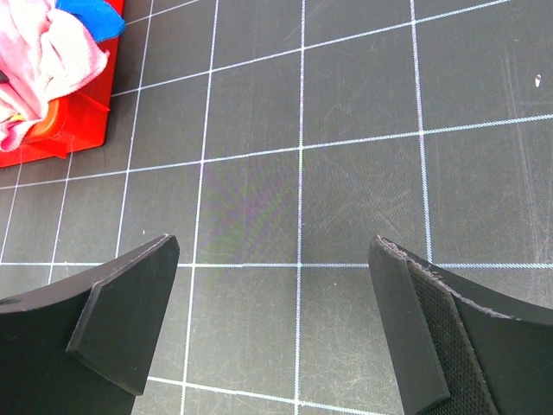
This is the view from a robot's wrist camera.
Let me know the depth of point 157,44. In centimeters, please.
42.6cm.
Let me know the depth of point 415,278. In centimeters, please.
10.4cm.
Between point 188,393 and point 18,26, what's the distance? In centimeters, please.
41.3cm.
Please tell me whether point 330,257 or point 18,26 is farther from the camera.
Point 18,26.
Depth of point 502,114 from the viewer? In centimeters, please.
25.7cm.
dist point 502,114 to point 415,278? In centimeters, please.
22.2cm.
